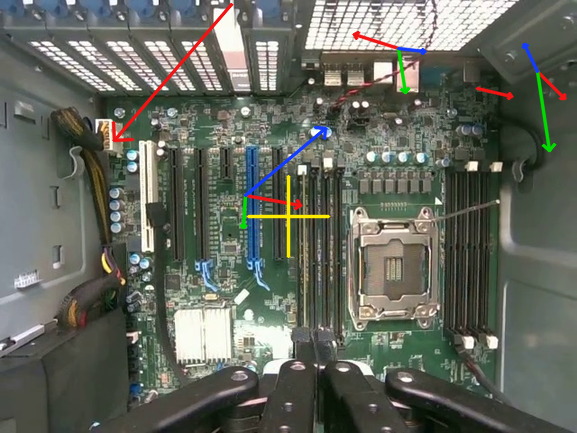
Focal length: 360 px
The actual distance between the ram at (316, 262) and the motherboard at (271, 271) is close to 0.038m.
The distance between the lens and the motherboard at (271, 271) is 0.294m.
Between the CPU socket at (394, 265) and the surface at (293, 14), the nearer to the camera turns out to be the surface at (293, 14).
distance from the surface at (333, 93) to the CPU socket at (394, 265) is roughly 0.151m
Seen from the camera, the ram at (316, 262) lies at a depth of 0.294m.
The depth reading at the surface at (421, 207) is 0.297m.
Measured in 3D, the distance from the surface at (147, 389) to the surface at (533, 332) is 0.309m.
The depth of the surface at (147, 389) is 0.294m.
